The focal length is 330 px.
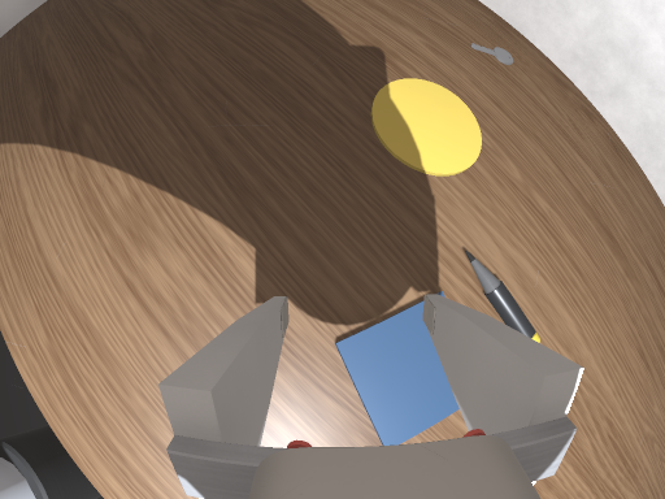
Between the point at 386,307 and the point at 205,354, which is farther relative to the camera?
the point at 386,307

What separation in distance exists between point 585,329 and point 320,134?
0.939 feet

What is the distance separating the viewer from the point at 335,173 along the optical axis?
0.23 m

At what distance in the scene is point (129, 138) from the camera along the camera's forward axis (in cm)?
22.1

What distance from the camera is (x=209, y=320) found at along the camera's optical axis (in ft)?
0.64

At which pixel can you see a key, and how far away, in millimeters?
(496, 52), 299 millimeters

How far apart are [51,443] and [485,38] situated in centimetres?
61.4

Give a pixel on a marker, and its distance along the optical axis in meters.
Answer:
[503,300], 0.207 meters

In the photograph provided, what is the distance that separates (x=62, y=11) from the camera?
0.848ft

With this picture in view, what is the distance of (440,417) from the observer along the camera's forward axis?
19.0cm

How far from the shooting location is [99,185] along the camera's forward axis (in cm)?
20.8

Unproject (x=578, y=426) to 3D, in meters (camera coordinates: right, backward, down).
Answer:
(0.220, -0.204, 0.159)

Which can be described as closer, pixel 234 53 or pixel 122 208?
pixel 122 208

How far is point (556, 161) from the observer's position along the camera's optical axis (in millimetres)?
271

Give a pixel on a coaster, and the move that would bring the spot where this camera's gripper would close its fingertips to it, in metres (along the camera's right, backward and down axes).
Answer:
(426, 126), offset (0.066, -0.092, -0.131)

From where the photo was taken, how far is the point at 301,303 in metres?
0.21

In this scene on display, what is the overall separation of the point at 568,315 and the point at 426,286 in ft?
0.47

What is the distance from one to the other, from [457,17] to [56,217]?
473mm

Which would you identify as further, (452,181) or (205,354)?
(452,181)

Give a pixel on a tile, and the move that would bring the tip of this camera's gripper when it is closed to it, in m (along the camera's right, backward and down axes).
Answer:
(399, 376), offset (0.031, -0.036, 0.051)

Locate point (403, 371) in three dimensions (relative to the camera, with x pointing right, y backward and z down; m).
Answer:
(0.045, -0.195, 0.077)
